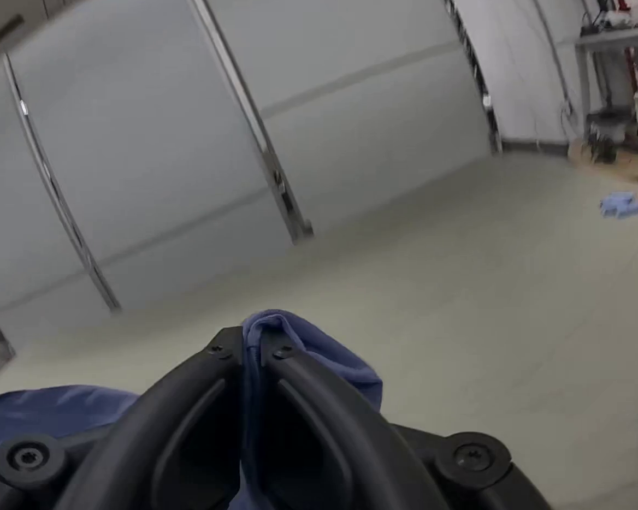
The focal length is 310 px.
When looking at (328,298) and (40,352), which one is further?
(40,352)

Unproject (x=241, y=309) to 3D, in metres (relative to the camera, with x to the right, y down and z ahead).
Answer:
(-0.187, 0.138, 0.748)

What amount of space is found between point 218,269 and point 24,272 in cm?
111.3

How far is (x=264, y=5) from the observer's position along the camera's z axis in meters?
1.019

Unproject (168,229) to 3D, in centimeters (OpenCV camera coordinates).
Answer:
(-67.1, -10.2, 127.8)

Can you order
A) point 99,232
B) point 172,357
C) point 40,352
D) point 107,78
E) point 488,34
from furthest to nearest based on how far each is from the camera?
point 488,34 > point 99,232 > point 107,78 > point 40,352 > point 172,357

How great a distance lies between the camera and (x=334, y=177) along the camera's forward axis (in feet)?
4.464

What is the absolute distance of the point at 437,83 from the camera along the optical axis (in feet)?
4.417

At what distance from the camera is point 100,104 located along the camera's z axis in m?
1.003

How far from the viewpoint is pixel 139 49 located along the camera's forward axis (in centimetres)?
96.5

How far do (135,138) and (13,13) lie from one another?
6490 millimetres

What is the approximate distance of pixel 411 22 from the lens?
3.962 feet

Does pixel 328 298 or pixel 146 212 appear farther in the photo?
pixel 146 212

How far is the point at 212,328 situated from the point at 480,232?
653mm

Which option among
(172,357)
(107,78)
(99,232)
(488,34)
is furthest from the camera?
(488,34)

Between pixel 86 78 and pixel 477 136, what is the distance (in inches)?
78.30

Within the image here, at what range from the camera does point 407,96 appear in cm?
132.7

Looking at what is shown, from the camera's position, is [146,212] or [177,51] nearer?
[177,51]

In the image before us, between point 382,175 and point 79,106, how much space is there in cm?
145.0

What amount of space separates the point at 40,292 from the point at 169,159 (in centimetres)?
107.0

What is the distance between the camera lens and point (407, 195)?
1027mm

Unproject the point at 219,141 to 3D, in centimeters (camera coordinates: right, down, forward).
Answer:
(-41.3, -47.9, 120.6)

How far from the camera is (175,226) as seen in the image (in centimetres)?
128.1
